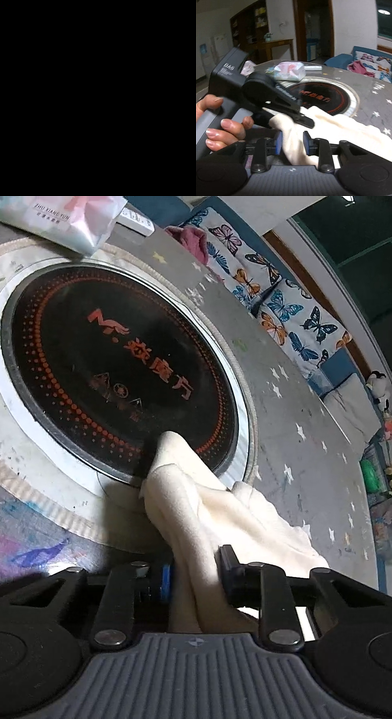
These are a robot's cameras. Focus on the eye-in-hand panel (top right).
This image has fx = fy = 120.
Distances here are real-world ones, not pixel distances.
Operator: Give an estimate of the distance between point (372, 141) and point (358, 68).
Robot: Roughly 54.8 in.
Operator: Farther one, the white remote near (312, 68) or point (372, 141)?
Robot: I think the white remote near (312, 68).
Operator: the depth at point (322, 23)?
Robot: I'd estimate 131.3 in.
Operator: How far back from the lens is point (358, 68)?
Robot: Estimated at 51.3 in.
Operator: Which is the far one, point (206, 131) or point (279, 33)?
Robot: Point (279, 33).
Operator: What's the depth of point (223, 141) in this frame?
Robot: Estimated at 4.5 in.
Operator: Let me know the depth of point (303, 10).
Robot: Around 81.2 in.
